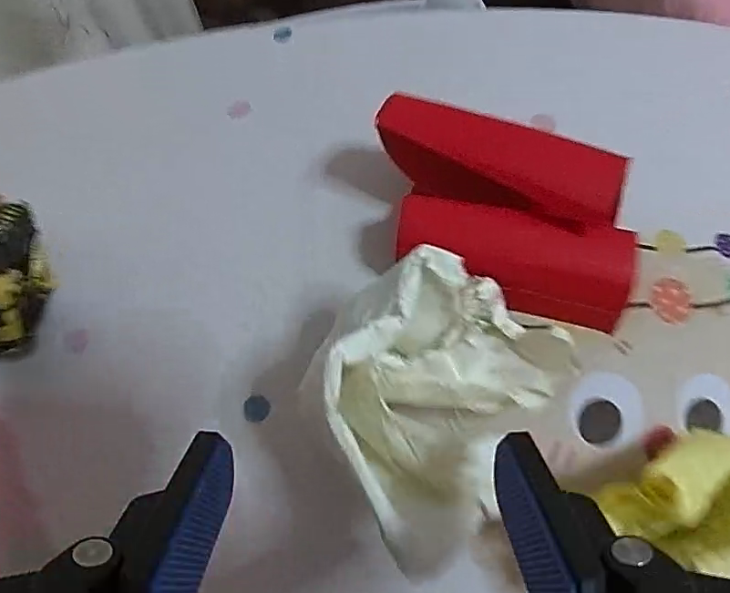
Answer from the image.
the surface at <196, 260> depth (from camera) (metres) ... 0.230
camera depth of the surface at <179, 237> (metres) ... 0.236
Euclidean the surface at <350, 80>–the surface at <570, 356> (metres) ... 0.168
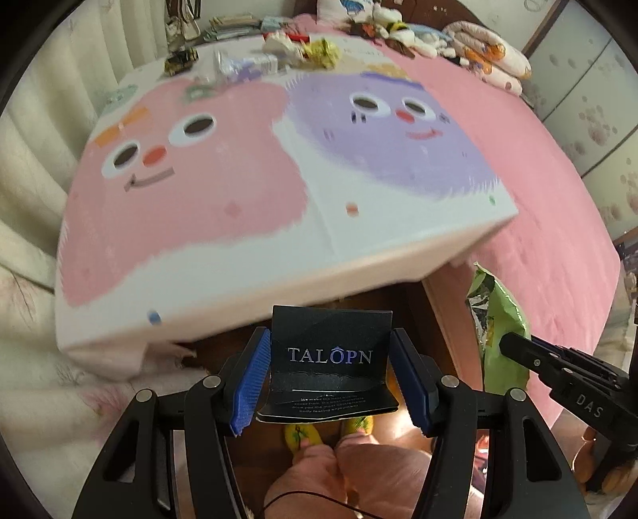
the surface at <315, 471> depth (from camera) (metres) ... 0.439
camera depth of the surface at <352, 442> (metres) ... 0.596
Euclidean the surface at <352, 442>–the surface at <411, 260> (metres) ... 0.605
